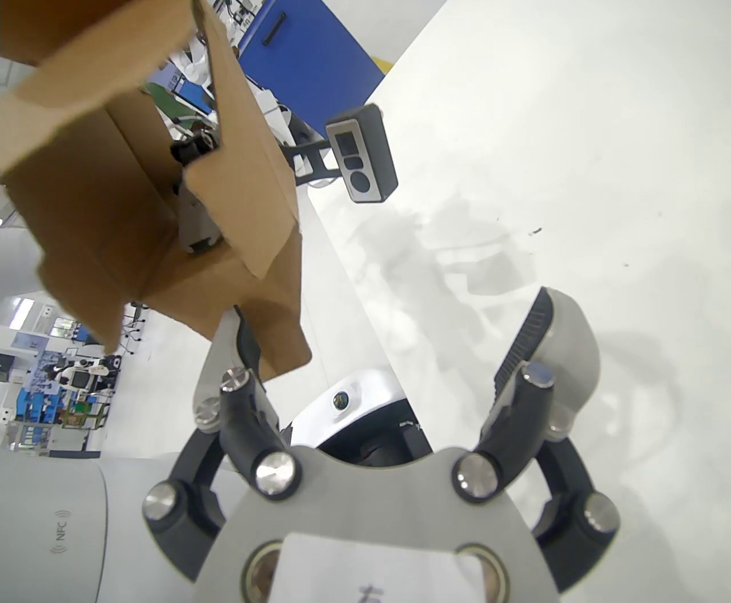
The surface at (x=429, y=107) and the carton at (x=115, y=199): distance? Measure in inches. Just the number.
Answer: 17.5
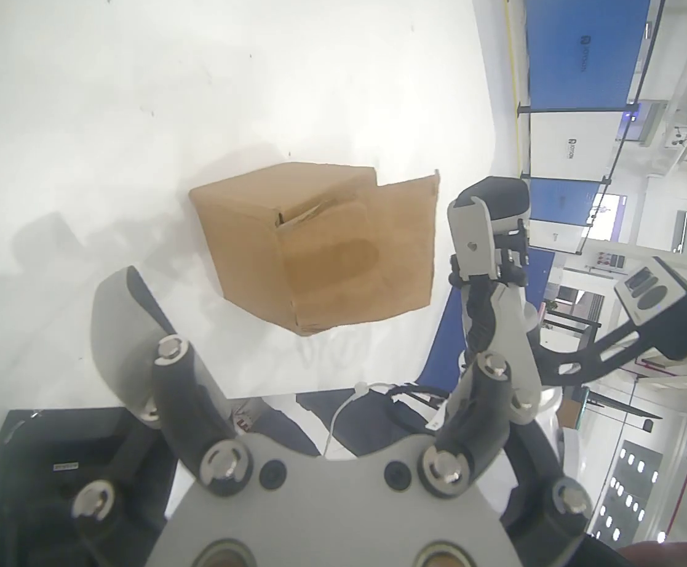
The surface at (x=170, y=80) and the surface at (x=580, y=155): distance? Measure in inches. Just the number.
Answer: 195.8
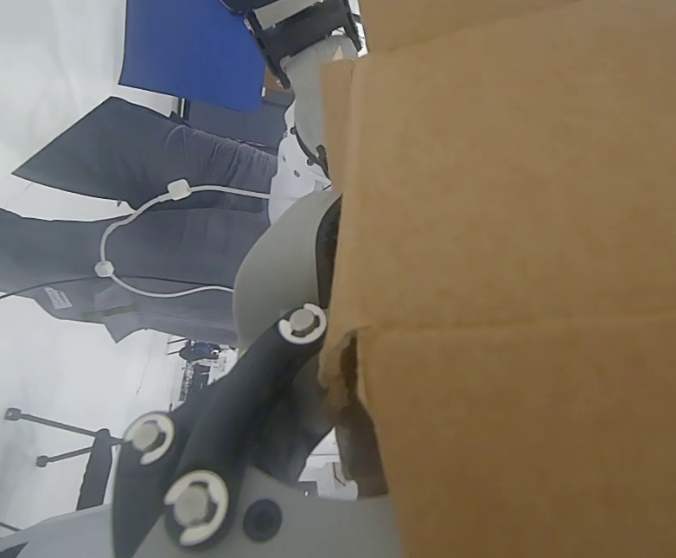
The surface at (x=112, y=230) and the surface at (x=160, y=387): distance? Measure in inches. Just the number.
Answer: 164.1
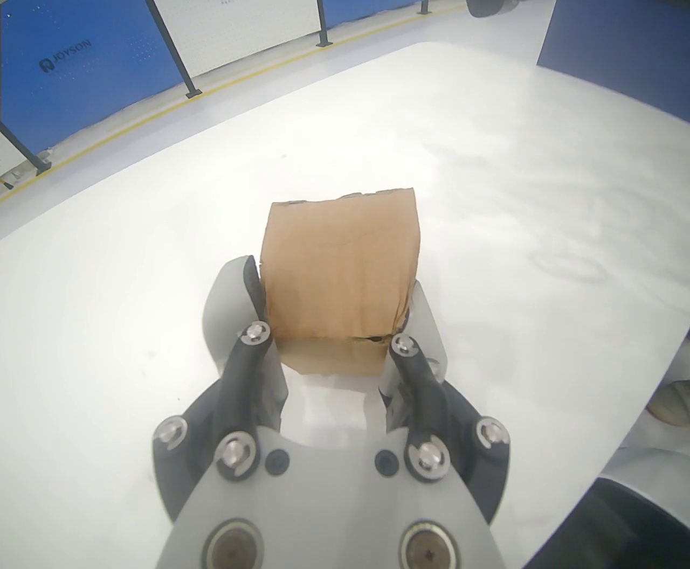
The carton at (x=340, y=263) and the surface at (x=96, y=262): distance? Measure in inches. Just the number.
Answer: 12.7
